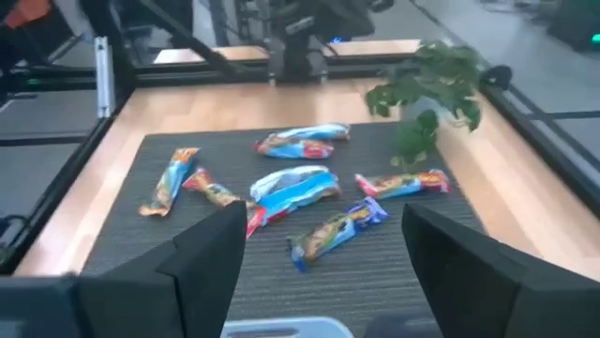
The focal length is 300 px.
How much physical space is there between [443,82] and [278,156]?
0.265 meters

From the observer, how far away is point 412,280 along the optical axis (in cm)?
33.2

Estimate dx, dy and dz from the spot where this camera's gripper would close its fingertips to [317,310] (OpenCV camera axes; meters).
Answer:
(0.009, 0.125, 0.201)

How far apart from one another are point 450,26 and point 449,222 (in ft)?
12.258

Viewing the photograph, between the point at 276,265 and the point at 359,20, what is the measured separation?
33.2cm

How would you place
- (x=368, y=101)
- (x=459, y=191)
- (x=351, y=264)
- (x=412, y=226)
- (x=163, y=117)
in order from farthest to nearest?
(x=163, y=117) > (x=368, y=101) > (x=459, y=191) > (x=351, y=264) > (x=412, y=226)

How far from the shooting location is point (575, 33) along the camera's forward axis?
270.8 centimetres

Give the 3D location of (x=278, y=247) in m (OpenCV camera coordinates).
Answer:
(-0.023, 0.093, 0.365)

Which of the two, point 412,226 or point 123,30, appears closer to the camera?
point 412,226

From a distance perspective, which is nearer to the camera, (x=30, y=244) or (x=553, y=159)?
(x=30, y=244)

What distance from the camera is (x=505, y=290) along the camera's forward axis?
6.2cm

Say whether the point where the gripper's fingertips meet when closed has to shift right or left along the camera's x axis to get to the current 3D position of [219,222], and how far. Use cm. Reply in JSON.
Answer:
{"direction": "left", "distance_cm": 3.3}

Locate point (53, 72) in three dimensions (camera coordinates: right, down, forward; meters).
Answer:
(-0.525, -0.207, 0.649)

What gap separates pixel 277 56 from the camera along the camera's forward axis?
2.056 feet

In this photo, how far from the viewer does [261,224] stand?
14.92 inches

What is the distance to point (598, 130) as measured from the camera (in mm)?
1905

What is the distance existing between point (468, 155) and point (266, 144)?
0.314 meters

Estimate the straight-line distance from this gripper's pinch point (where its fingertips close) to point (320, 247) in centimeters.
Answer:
24.9

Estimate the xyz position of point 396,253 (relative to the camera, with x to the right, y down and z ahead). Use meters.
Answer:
(0.114, 0.099, 0.356)

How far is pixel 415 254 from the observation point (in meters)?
0.098

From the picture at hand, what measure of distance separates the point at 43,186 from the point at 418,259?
51.9 cm

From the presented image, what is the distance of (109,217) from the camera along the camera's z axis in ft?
1.316

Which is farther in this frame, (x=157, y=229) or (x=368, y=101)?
(x=368, y=101)

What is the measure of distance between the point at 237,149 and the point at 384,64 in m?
0.388

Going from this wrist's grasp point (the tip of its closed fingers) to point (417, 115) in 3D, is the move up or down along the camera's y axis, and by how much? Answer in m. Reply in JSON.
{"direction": "up", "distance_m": 0.095}

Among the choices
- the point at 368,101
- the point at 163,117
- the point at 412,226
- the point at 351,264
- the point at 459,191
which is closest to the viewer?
the point at 412,226

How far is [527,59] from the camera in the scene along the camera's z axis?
8.478 ft
